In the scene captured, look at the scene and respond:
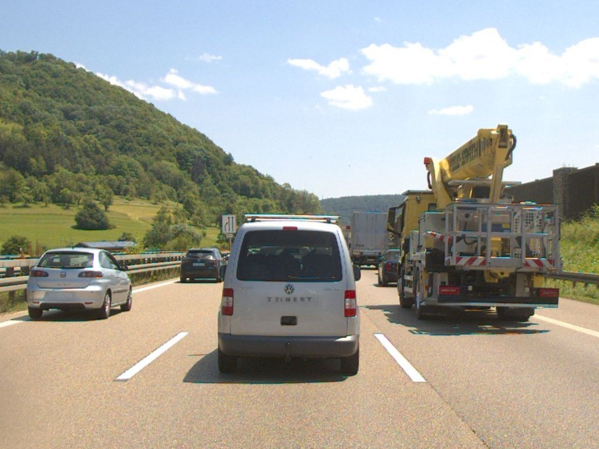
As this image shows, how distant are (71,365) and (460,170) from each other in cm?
1151

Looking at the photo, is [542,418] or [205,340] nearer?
[542,418]

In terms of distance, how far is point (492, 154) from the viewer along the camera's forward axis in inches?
713

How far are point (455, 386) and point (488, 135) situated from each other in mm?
8775

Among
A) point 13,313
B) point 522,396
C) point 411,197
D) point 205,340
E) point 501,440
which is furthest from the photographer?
point 411,197

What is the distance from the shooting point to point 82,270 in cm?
1895

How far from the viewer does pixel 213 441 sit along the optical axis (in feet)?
24.2

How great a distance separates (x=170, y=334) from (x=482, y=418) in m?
8.76

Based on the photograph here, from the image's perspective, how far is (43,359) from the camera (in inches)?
498

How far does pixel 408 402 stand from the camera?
9.14m

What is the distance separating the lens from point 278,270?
1112 cm

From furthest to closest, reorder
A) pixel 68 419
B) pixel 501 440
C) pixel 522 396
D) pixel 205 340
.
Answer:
pixel 205 340, pixel 522 396, pixel 68 419, pixel 501 440

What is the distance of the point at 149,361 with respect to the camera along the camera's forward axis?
1240 cm

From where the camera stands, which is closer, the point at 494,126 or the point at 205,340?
the point at 205,340

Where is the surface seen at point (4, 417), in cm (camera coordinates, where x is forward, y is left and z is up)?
(841, 264, -165)

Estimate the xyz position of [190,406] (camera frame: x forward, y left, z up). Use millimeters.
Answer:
(8903, 1035, -1661)

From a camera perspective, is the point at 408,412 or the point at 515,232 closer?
the point at 408,412

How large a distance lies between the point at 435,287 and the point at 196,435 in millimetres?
12236

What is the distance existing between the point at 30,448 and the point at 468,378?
559 centimetres

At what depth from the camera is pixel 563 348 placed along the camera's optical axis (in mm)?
14286

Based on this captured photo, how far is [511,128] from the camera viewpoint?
1810 centimetres

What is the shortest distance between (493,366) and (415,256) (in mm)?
9235

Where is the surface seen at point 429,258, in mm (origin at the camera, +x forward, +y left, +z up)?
(19209, -2672, -657)
